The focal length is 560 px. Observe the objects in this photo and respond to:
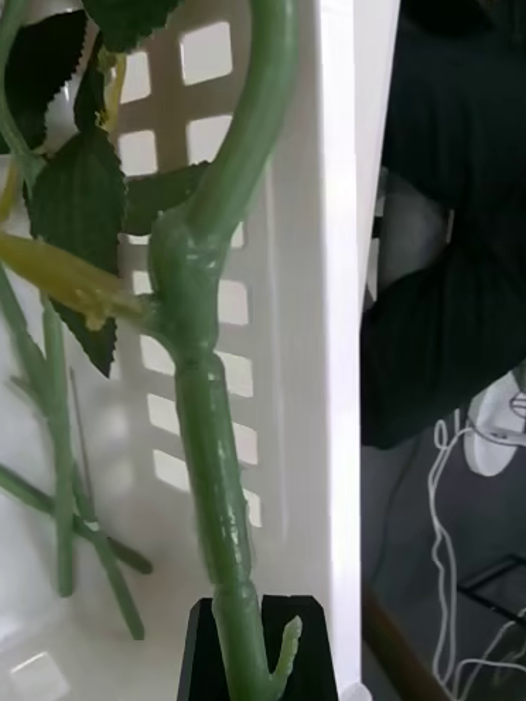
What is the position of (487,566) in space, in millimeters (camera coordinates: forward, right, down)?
(2490, 988, 952)

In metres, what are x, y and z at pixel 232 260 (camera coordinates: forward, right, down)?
(0.178, -0.010, -0.029)

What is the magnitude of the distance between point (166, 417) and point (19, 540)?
0.07 metres

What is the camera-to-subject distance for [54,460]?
0.699ft

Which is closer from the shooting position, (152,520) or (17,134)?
(17,134)

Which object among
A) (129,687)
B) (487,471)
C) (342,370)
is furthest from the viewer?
(487,471)

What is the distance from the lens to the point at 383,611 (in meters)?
0.71

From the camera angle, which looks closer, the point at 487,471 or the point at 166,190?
the point at 166,190

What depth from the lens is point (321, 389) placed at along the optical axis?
16.7 cm

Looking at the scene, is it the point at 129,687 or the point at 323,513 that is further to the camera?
the point at 129,687

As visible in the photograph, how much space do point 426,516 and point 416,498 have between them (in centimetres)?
11.9

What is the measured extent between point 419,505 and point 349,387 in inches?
78.90

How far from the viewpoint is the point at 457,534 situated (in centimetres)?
225.4

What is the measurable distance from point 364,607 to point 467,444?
157.5 cm

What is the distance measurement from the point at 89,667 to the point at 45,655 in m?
0.02

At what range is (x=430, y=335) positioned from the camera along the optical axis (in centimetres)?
69.5

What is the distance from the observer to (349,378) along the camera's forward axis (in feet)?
0.56

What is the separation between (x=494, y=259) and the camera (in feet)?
2.24

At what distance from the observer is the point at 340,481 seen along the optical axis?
0.18 meters

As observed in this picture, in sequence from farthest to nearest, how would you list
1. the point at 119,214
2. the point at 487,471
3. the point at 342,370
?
the point at 487,471
the point at 342,370
the point at 119,214

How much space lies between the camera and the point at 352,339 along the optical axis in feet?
0.56

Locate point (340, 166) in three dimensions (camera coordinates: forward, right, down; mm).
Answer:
(152, 21, -51)

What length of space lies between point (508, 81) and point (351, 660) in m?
0.64
